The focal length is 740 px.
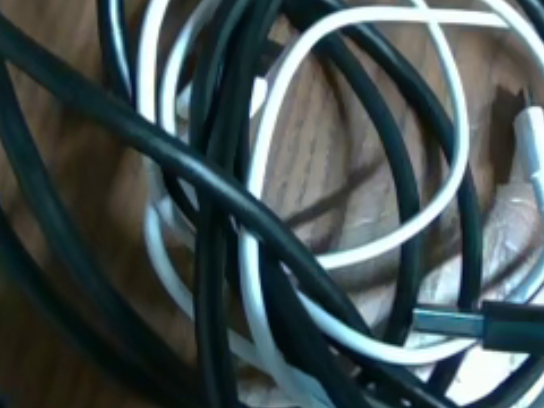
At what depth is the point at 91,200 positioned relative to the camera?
0.148 meters

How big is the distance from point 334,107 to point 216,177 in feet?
0.207

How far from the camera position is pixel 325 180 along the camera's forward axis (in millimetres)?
164

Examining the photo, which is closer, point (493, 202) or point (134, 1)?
point (134, 1)

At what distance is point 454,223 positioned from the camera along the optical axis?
0.565 ft

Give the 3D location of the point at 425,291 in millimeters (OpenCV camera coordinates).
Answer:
(35, 20, 168)

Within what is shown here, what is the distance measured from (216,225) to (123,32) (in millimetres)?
37

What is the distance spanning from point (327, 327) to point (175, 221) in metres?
0.033

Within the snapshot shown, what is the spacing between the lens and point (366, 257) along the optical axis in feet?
0.469

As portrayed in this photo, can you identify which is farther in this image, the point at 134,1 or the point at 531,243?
the point at 531,243

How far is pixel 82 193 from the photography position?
0.486ft

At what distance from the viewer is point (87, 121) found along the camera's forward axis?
150mm

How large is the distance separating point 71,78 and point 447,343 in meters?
0.083

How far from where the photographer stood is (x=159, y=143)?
0.350ft

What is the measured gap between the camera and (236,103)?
129mm

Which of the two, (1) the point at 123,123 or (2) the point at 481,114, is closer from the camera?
(1) the point at 123,123

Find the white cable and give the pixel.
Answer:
[368,19]

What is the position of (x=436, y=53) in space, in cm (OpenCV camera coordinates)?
(4.0, -3.7, 17.5)
